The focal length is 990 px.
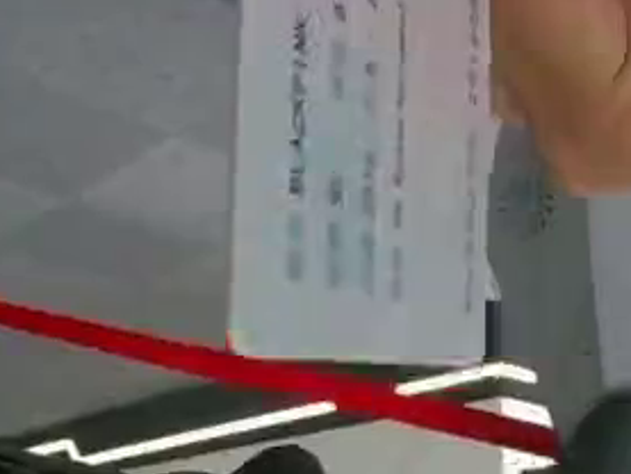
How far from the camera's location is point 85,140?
93.91 inches

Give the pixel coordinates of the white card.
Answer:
(358,53)

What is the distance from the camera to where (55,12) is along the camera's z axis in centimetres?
190.7

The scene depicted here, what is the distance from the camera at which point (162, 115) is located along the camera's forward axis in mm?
2257

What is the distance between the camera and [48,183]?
262.9 cm
